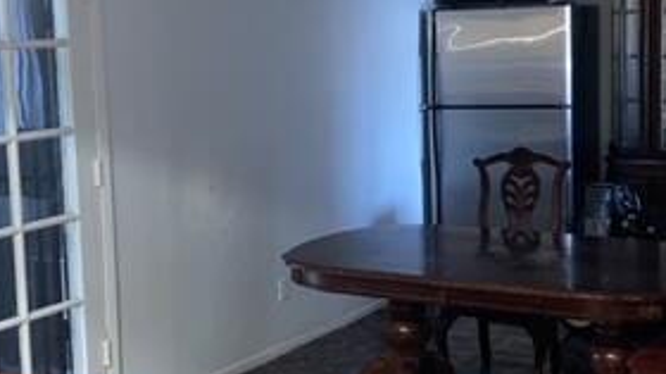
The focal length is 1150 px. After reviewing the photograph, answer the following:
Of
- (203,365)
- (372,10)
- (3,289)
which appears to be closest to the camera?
(3,289)

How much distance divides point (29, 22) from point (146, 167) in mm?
763

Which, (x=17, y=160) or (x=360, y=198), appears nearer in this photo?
(x=17, y=160)

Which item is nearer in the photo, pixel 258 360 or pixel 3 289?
pixel 3 289

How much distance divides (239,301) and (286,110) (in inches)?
35.1

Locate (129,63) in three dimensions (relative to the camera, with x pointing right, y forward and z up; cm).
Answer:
(-75, 430, 46)

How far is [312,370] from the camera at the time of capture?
5.05 m

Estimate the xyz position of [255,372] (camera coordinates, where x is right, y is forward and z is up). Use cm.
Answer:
(-33, 504, -81)

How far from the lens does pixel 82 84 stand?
4104 mm

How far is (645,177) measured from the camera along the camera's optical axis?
5.76m

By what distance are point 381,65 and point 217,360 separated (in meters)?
1.89

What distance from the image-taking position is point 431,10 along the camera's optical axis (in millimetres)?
6096

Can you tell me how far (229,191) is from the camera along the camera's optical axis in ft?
16.1

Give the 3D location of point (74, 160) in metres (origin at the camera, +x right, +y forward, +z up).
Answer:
(-0.91, 4.11, 0.09)

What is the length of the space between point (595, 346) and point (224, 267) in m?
1.76

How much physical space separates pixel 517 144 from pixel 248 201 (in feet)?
5.31

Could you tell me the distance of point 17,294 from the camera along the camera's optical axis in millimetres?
3946

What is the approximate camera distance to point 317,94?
5.46 m

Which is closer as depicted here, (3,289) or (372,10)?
(3,289)

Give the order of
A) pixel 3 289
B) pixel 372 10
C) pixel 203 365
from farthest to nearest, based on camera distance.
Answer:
pixel 372 10 > pixel 203 365 > pixel 3 289

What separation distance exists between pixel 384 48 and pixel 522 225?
164 cm

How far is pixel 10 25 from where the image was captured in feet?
12.6

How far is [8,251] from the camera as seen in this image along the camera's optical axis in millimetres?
3900
